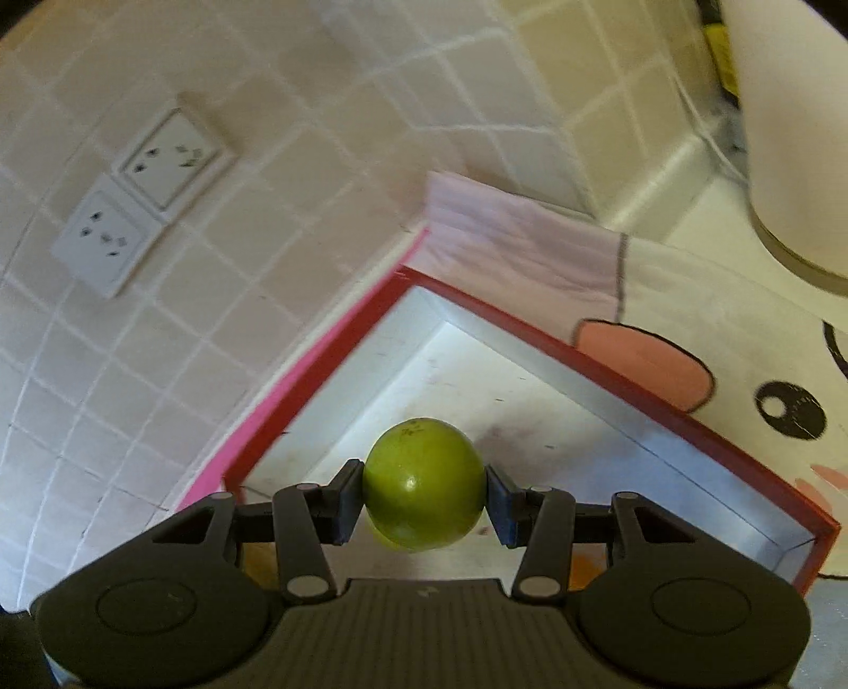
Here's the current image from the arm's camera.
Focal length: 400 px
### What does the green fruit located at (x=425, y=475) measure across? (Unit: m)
0.04 m

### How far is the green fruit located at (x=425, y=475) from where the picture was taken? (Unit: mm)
123 mm

